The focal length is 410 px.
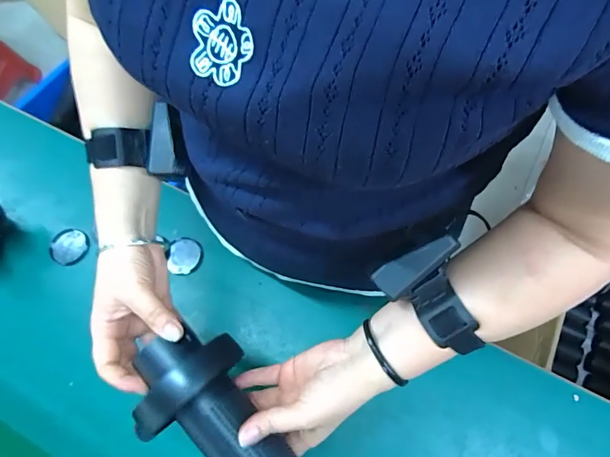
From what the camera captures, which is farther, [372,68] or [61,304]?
[61,304]

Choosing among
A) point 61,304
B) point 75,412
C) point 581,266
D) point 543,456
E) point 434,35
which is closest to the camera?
point 434,35

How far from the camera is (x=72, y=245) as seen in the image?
0.580 metres

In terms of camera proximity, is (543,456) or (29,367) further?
(29,367)

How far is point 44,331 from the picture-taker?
21.10 inches

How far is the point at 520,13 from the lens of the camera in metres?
0.139

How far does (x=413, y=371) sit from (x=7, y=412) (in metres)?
0.472

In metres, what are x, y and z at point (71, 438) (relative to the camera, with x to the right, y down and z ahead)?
(-0.266, 0.240, 0.486)

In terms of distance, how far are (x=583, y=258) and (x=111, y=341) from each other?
37.0 centimetres

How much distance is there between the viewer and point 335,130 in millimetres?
186

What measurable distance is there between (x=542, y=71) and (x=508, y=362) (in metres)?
0.415

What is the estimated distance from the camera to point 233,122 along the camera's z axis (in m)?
0.211

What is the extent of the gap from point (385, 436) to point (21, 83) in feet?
5.912

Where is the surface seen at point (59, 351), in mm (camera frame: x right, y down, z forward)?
(-301, 152, 525)

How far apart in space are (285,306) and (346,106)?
1.240ft

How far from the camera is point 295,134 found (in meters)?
0.197

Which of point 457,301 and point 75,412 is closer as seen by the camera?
point 457,301

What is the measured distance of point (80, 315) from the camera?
54.6cm

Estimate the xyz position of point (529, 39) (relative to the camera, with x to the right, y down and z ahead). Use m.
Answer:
(0.078, -0.066, 0.140)

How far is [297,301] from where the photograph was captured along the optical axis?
52.2cm

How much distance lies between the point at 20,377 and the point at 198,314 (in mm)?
217

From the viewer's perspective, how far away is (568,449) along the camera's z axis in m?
0.442

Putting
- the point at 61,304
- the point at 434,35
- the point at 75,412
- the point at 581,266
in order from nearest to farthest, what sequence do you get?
the point at 434,35 < the point at 581,266 < the point at 75,412 < the point at 61,304
